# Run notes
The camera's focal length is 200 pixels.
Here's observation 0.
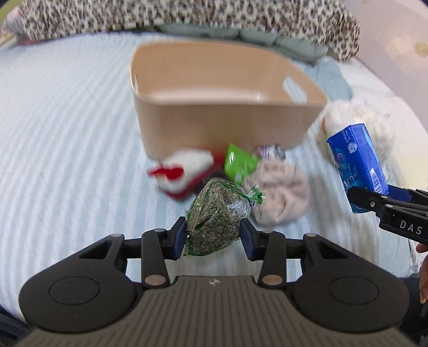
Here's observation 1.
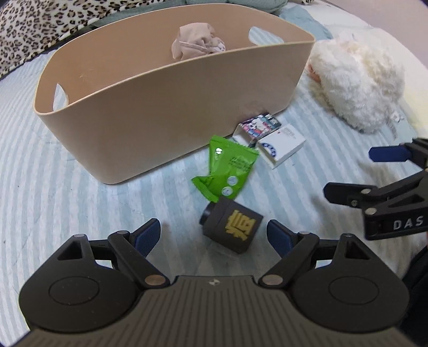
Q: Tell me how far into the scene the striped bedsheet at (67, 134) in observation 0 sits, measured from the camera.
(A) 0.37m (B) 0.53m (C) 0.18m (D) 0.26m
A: D
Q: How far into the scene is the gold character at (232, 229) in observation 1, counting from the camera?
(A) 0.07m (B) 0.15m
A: B
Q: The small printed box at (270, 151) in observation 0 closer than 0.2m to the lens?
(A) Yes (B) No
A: B
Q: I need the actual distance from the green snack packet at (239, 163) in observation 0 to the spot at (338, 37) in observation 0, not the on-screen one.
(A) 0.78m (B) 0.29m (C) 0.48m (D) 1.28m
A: A
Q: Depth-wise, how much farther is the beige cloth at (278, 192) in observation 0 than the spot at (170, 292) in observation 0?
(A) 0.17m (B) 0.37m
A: A
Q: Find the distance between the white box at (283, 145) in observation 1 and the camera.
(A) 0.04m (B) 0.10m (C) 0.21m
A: C
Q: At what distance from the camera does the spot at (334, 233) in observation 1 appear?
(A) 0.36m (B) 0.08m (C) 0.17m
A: C
